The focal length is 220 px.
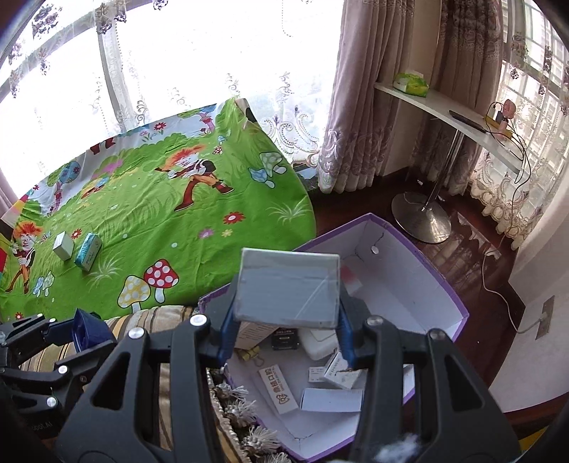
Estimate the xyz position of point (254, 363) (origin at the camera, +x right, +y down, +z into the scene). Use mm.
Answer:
(-50, 213, 276)

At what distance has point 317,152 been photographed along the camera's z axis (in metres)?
1.152

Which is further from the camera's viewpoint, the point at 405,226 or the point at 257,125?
the point at 405,226

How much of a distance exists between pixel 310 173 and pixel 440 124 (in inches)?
37.25

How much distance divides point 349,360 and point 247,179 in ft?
1.215

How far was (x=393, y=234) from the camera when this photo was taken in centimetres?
32.5

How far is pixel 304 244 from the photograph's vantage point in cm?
30.2

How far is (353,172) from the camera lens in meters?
1.093

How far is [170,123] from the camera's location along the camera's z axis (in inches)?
23.41

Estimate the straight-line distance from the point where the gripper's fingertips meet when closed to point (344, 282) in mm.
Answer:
243

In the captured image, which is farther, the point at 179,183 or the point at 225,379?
the point at 179,183

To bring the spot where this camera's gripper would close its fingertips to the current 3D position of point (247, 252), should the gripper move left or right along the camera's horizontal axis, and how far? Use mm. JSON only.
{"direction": "left", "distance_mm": 19}

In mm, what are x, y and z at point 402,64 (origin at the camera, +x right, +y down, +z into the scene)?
(537, -740, 728)

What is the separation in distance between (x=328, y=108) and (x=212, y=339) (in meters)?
1.086

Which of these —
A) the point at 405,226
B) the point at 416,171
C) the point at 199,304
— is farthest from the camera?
the point at 416,171

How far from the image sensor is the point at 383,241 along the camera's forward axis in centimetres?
34.9

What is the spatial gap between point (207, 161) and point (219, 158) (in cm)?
3.0

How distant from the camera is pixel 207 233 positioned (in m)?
0.330

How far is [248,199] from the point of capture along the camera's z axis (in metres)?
0.377

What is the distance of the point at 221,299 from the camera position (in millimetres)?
91

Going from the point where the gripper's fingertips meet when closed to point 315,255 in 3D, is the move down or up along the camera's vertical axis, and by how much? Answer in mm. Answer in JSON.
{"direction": "up", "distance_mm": 22}

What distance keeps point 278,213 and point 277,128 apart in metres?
0.729

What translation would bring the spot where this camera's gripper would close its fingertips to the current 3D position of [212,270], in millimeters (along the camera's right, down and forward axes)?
(-105, 31, 155)

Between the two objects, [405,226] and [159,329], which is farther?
[405,226]

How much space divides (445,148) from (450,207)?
1.482ft

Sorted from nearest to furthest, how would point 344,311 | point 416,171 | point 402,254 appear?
point 344,311 < point 402,254 < point 416,171

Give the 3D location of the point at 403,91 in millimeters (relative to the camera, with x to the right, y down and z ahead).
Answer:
(462, -520, 673)
